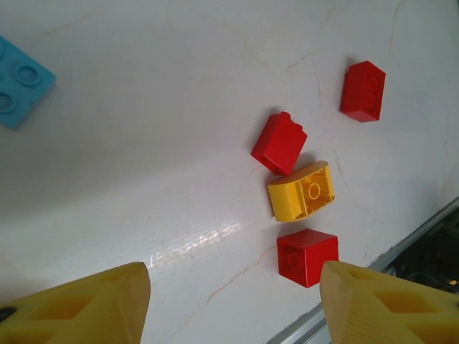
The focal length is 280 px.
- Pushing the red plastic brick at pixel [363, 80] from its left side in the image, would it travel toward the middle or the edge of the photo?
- The edge.
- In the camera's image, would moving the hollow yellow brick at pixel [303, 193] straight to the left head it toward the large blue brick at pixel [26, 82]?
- Yes.
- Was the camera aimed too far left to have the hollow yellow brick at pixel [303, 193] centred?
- Yes.
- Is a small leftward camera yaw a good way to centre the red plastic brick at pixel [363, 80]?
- No.
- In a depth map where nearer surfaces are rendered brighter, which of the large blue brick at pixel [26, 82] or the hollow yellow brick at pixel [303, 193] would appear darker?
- The hollow yellow brick.
